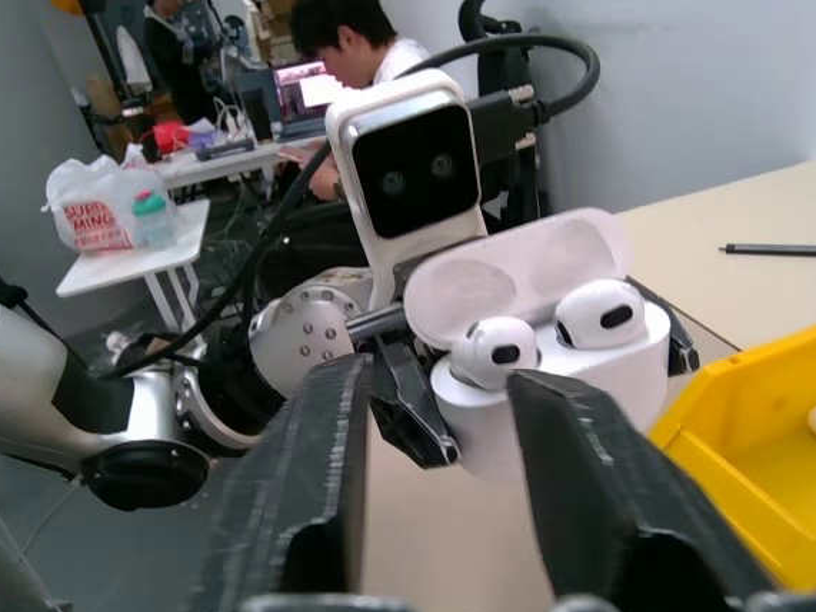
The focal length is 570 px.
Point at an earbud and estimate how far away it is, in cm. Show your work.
Pixel: (499, 343)
Edge pixels: (452, 353), (538, 353)
Size in pixels = 538 - 452 = 86 px
Actual size ≈ 2.3 cm
Distance from the camera = focal length × actual size / size in pixels = 570 × 2.3 / 86 = 15.2 cm
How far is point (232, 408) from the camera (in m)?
0.306
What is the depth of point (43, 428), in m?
0.274
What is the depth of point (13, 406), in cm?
25.9
